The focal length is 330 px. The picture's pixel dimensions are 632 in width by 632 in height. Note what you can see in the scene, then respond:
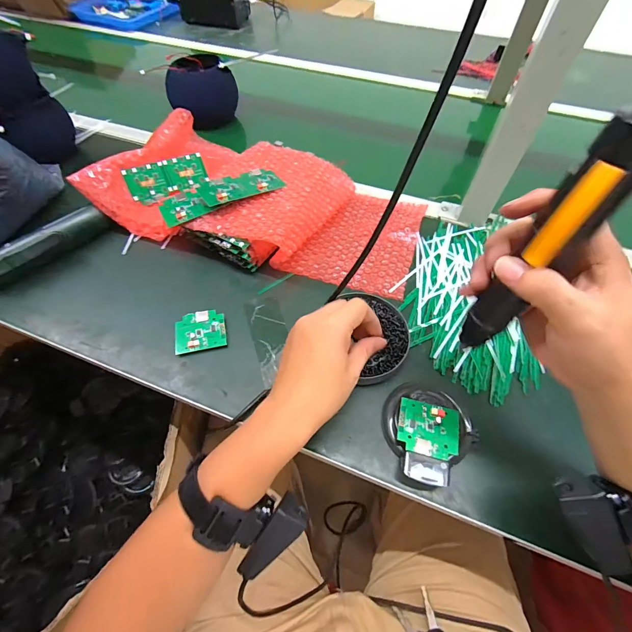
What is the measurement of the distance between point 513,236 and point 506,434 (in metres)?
0.223

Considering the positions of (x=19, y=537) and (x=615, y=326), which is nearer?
(x=615, y=326)

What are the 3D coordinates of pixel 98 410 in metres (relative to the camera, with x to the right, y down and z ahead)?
(-0.518, 0.225, 0.783)

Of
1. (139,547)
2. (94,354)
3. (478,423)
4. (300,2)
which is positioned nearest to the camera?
(139,547)

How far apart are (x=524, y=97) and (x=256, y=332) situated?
0.417 meters

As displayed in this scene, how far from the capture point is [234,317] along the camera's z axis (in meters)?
0.425

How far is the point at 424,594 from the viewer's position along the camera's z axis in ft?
1.269

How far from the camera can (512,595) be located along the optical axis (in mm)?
399

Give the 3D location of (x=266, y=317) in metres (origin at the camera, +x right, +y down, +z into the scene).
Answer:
(-0.064, 0.002, 0.422)

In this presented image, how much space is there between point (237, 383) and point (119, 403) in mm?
585

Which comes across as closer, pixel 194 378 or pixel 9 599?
pixel 194 378

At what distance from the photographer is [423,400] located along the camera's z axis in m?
0.362

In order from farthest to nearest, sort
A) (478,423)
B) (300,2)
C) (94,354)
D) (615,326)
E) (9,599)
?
(300,2), (9,599), (94,354), (478,423), (615,326)

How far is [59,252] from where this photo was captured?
18.22 inches

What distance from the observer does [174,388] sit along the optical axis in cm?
36.7

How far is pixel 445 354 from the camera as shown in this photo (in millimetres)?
391

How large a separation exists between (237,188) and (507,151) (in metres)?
0.357

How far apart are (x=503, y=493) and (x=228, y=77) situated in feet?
2.679

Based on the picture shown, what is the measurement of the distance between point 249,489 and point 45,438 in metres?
0.750

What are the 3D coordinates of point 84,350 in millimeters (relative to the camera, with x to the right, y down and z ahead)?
(-278, 41, 395)

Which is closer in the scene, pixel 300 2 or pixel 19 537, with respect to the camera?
pixel 19 537

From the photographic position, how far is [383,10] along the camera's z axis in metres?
2.139

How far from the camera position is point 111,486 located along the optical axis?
2.481ft
